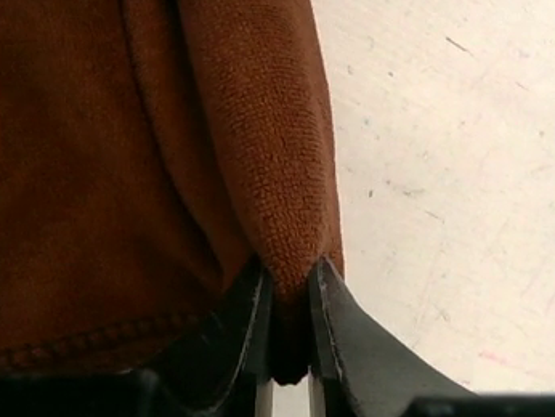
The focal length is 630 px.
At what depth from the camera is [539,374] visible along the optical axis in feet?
0.800

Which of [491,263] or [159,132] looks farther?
[491,263]

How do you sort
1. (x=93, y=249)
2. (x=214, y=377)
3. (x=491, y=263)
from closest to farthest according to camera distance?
1. (x=214, y=377)
2. (x=93, y=249)
3. (x=491, y=263)

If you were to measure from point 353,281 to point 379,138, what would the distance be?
1.94 inches

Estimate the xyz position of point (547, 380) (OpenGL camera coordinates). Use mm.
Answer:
(106, -68, -245)

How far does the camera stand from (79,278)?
6.10 inches

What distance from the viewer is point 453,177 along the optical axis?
0.228 m

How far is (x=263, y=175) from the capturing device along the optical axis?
13.2 cm

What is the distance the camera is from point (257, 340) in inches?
3.90

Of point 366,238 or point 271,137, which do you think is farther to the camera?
point 366,238

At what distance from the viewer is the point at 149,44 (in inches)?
6.01

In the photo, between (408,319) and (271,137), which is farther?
(408,319)

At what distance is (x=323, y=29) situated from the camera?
0.677ft

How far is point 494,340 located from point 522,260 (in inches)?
1.29

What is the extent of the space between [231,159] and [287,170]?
13mm

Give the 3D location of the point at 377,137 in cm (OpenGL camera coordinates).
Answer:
(3.4, 2.4, -21.5)

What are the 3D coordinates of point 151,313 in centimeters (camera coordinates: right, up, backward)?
(-3.2, -2.6, -16.0)

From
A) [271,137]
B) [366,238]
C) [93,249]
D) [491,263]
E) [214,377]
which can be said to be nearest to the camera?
[214,377]

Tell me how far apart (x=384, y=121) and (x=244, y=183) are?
9.7 centimetres

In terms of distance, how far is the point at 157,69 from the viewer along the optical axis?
15.3cm

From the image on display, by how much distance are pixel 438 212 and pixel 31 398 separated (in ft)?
0.669

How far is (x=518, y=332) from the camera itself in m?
0.240

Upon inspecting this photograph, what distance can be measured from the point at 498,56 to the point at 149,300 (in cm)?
16.1
